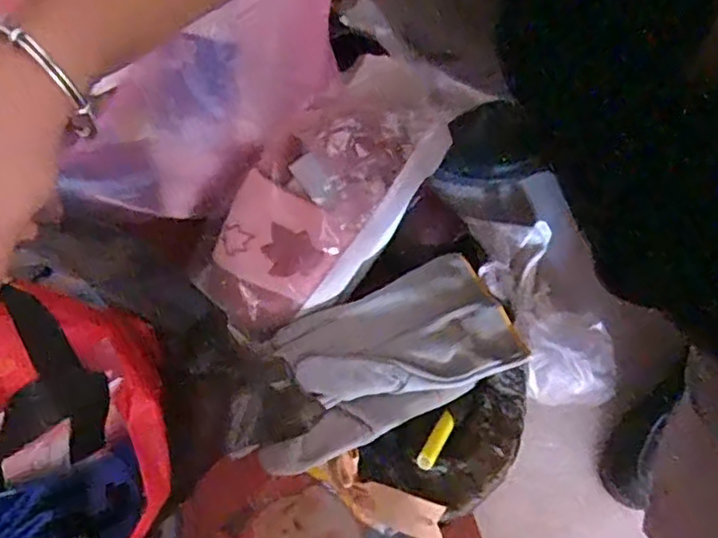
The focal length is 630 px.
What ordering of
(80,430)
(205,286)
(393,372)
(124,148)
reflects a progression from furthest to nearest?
(205,286)
(393,372)
(124,148)
(80,430)

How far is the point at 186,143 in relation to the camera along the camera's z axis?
0.54m

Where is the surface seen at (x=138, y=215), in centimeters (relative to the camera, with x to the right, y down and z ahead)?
(-19.8, -4.8, 56.6)

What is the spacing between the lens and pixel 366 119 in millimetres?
563

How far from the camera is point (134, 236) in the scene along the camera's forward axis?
1.890ft

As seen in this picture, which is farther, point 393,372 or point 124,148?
point 393,372

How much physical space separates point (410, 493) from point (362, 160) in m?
0.30

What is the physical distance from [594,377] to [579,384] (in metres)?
0.01

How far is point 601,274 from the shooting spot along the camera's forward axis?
0.69m

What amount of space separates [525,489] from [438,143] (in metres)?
0.36

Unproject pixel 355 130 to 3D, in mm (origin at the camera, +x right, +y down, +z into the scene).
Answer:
(-3, -116, 528)

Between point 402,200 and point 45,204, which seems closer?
point 45,204

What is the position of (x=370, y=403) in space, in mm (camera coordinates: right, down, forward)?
(10, 120, 564)

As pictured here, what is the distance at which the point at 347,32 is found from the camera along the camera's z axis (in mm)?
751

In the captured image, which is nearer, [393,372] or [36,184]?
[36,184]

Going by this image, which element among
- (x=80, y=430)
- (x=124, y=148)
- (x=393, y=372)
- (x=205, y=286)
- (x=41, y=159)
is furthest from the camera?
(x=205, y=286)

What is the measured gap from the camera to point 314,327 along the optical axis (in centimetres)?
59.0

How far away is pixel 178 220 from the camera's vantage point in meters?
0.59

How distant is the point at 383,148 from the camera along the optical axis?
1.753 ft

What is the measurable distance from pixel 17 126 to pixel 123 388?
217 millimetres

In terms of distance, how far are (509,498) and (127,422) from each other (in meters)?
0.38

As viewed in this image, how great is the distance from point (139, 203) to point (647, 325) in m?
0.52

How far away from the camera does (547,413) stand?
64.7cm
